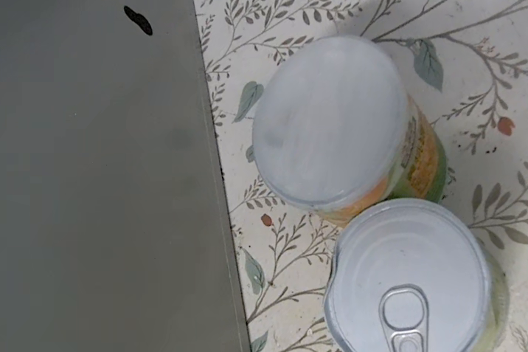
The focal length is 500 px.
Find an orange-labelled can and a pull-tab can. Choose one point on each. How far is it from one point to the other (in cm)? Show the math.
Orange-labelled can: at (330, 119), depth ≈ 22.1 cm
Pull-tab can: at (410, 290), depth ≈ 21.4 cm
Difference in the image plane ≈ 7.8 cm
Depth difference = 22.1 - 21.4 = 0.7 cm
Straight-line distance = sqrt(difference in the image plane^2 + depth difference^2) = sqrt(7.8^2 + 0.7^2) = 7.8 cm
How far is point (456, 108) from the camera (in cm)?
28.3
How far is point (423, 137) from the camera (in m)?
0.236
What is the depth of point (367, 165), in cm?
21.1
